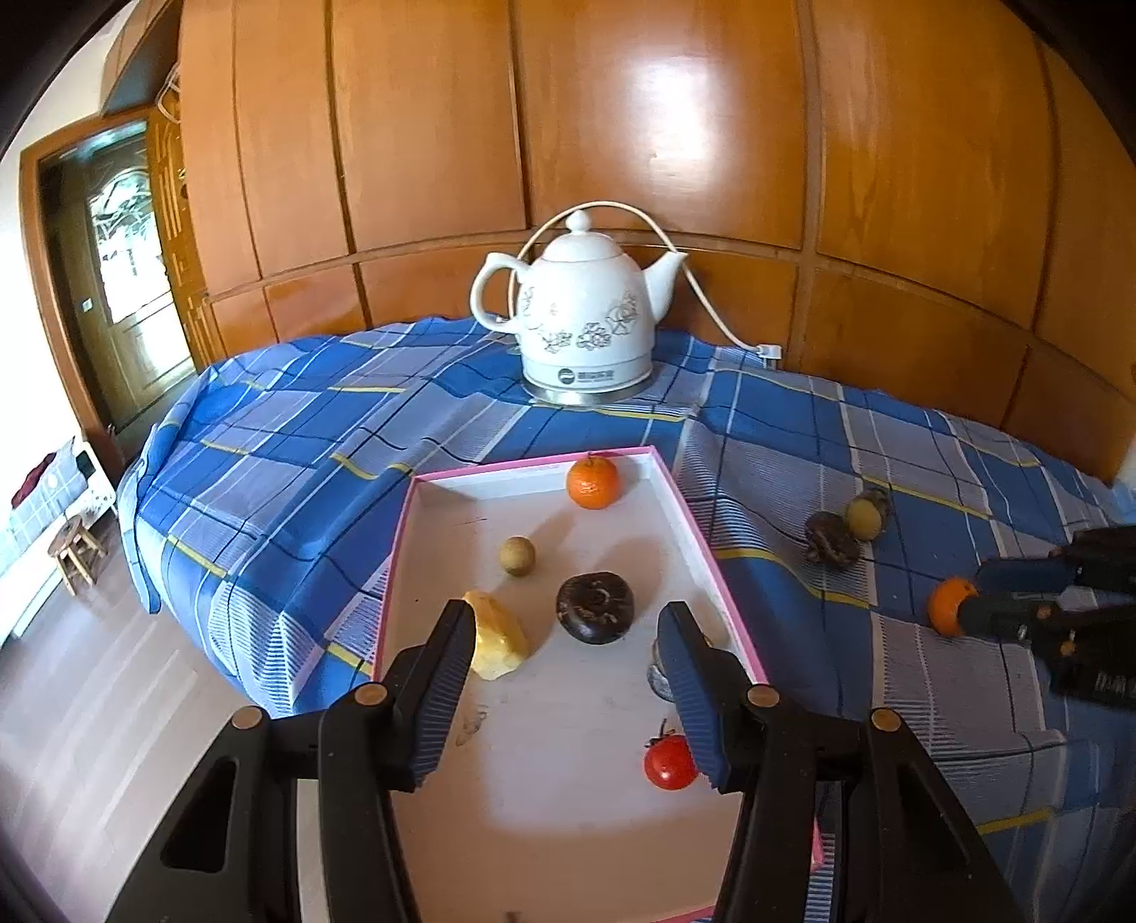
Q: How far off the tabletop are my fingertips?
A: 11.0 centimetres
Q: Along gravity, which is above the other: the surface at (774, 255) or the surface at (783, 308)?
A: the surface at (774, 255)
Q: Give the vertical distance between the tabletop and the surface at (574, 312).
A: 9.8 centimetres
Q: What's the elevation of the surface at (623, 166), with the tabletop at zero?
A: 25.2 centimetres
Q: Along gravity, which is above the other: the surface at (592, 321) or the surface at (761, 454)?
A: the surface at (592, 321)
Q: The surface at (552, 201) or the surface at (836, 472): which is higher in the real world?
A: the surface at (552, 201)
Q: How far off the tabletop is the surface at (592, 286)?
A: 12.2 centimetres
